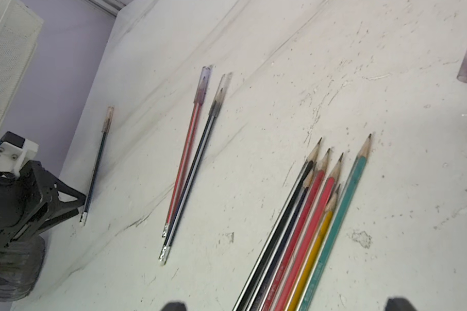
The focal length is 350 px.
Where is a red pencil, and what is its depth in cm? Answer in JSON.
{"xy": [206, 69], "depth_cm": 43.2}
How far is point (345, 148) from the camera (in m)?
0.260
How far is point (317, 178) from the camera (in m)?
0.260
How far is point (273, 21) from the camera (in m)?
0.380
